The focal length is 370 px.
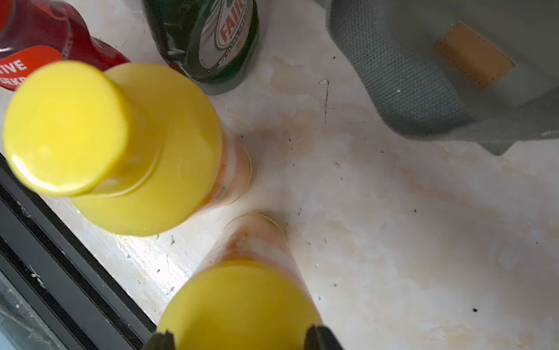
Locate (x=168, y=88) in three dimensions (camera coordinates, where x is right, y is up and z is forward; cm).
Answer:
(-3.4, 2.5, 10.9)

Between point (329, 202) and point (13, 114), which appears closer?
point (13, 114)

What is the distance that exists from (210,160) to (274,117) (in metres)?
0.20

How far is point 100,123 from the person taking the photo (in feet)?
0.25

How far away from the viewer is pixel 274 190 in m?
0.31

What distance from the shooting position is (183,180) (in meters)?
0.11

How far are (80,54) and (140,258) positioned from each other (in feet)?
0.63

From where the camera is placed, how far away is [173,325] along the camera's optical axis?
0.339ft

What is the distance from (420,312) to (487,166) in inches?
4.73

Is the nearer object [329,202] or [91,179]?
[91,179]

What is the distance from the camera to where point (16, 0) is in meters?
0.13

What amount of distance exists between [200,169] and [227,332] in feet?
0.14

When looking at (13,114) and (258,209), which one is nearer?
(13,114)

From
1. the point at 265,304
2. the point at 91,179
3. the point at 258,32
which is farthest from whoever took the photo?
the point at 258,32

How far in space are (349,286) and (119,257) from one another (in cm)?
19.3

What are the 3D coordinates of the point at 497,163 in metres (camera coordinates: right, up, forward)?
(0.172, 0.010, 0.318)

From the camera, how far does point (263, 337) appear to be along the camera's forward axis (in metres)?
0.10

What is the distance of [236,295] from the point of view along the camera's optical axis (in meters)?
0.10

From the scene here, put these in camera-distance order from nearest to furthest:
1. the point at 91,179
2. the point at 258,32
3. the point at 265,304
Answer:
the point at 91,179 < the point at 265,304 < the point at 258,32

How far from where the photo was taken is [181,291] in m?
0.11

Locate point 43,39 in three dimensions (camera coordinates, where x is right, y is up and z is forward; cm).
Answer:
(-10.3, 5.5, 14.8)

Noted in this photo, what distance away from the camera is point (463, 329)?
0.31m

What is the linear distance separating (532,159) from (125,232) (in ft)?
1.06
